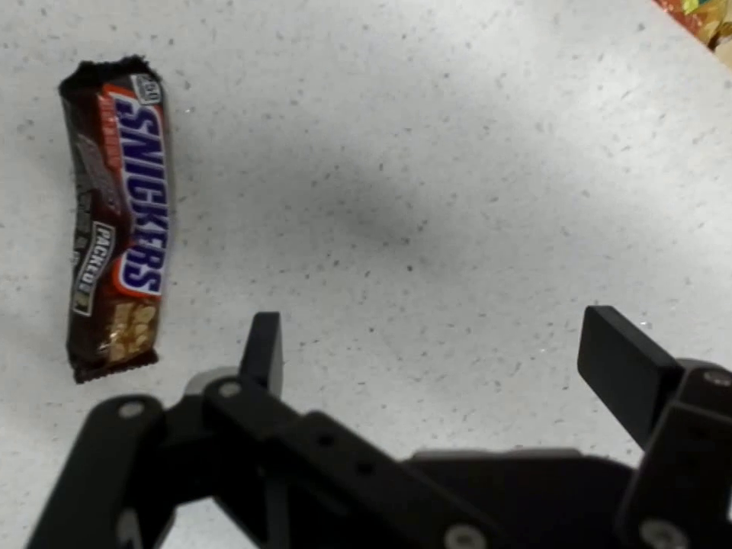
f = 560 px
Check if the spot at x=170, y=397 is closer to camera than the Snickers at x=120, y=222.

No.

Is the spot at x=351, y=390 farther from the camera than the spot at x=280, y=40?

Yes.

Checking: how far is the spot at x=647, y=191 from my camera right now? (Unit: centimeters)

22.0

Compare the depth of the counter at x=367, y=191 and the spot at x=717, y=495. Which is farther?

counter at x=367, y=191

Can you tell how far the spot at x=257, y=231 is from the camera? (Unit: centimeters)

22.4

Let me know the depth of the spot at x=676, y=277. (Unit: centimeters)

23.2

